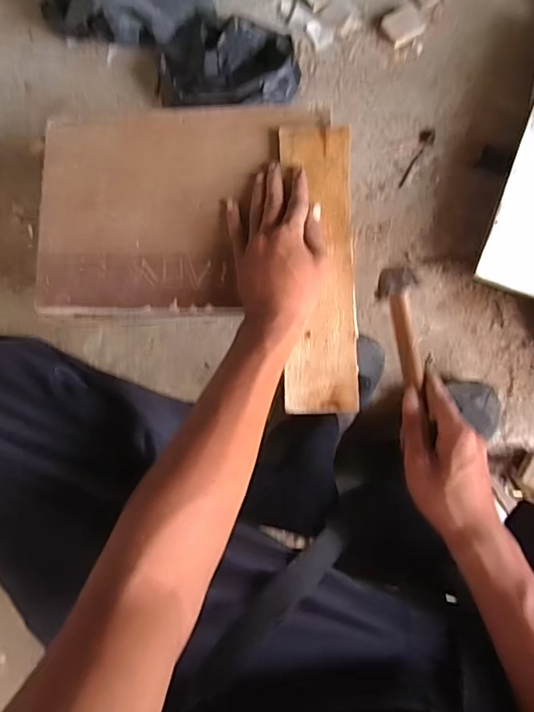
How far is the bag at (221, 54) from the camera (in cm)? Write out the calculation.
Edge pixels: (159, 59), (298, 59)
Physical size ≈ 21.1 cm
Size in pixels = 298 − 159 = 139 px
Focal length ≈ 500 px
Distance = focal length × physical size / size in pixels = 500 × 21.1 / 139 = 75.9 cm
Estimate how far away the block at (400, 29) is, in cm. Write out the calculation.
Edge pixels: (385, 40), (420, 11)
Physical size ≈ 6.9 cm
Size in pixels = √((420 − 385)² + (40 − 11)²) = 45 px
Distance = focal length × physical size / size in pixels = 500 × 6.9 / 45 = 76.7 cm
